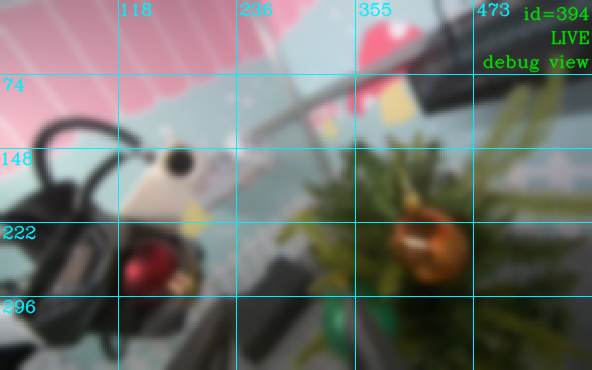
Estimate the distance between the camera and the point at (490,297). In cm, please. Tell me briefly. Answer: Maybe 20.7 centimeters.
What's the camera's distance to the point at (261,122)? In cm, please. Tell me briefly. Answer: Roughly 83.9 centimeters from the viewpoint.
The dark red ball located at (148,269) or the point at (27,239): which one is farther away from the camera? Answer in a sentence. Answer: The point at (27,239) is deeper.
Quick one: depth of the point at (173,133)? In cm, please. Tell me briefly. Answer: About 68.8 centimeters from the camera.
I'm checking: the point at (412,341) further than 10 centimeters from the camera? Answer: Yes
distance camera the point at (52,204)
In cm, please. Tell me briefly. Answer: 20.4 centimeters or so.
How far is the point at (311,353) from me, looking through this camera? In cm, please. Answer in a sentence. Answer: I'd say 21.7 centimeters.
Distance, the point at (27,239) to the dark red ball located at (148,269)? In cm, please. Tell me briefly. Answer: About 18.9 centimeters, straight-line.
